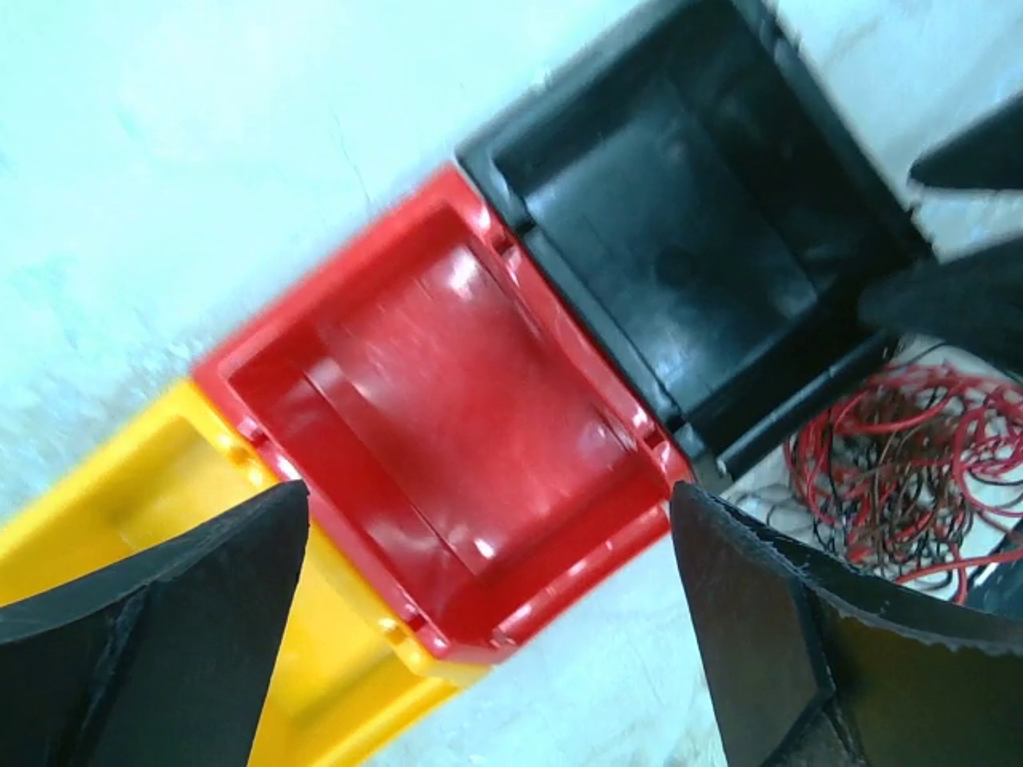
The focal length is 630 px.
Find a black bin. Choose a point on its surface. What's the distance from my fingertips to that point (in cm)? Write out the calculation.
Where the fingertips would meet: pixel (487, 491), depth ≈ 14.8 cm
Black bin: pixel (683, 182), depth ≈ 29.4 cm
Forward = object depth − fingertip depth = 29.4 − 14.8 = 14.6 cm
Right of the fingertips ≈ 8.5 cm
Down from the fingertips ≈ -12.2 cm
Straight-line distance = √(forward² + right² + down²) = √(14.6² + 8.5² + (-12.2)²) = 20.8 cm
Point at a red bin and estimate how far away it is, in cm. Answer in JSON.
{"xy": [477, 456], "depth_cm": 30.5}
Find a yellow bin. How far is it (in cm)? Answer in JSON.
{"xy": [354, 679], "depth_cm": 31.0}
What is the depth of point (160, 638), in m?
0.085
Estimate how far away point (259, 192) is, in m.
0.287
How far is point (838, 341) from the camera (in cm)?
26.4
